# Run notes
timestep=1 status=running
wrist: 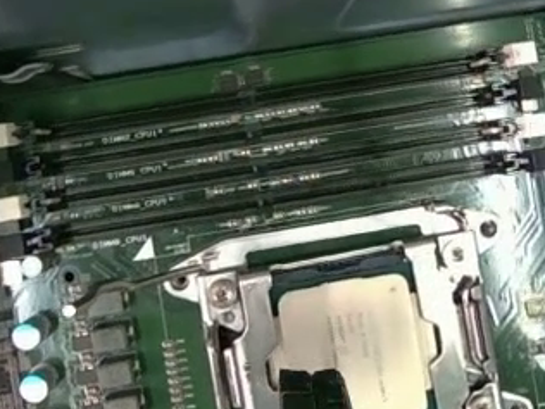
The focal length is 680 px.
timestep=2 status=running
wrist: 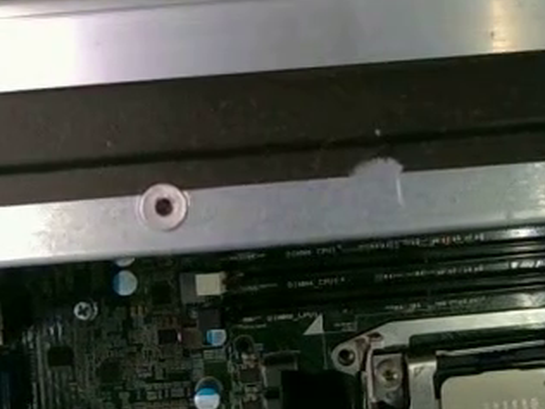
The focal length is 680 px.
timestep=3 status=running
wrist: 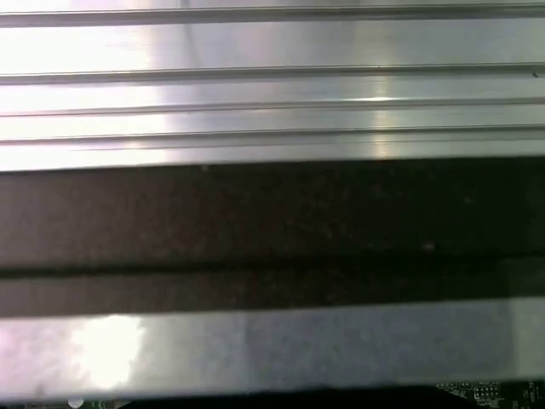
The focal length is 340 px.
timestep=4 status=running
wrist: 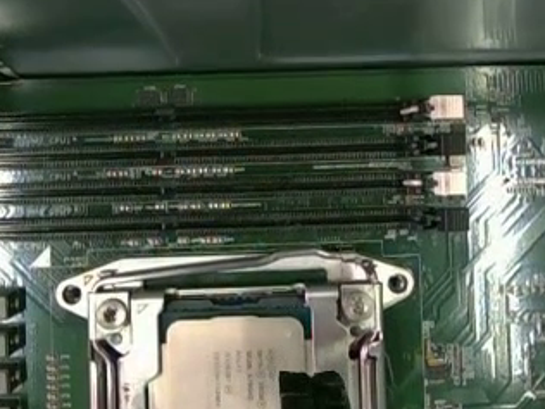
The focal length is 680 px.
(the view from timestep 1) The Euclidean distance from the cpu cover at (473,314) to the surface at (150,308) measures 0.09 m.
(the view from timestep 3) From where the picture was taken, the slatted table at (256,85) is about 0.21 m away.
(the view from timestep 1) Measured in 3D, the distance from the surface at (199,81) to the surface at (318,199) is 0.05 m.
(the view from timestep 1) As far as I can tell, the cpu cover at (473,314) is 0.20 m from the camera.
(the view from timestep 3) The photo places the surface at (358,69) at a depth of 0.21 m.
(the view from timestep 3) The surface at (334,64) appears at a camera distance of 0.21 m.
